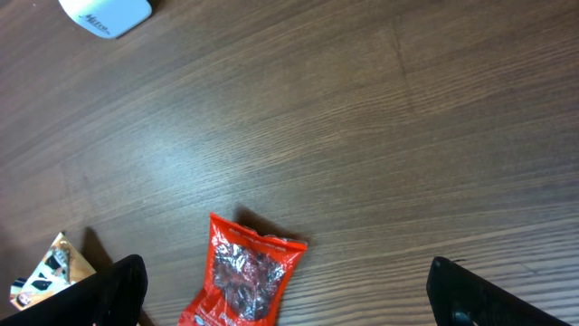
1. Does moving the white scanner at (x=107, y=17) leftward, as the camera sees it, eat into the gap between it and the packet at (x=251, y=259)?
No.
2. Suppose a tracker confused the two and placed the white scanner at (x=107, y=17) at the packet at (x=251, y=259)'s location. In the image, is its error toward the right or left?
Right.
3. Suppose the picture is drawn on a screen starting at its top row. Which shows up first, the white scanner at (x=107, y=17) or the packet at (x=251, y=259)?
The white scanner.
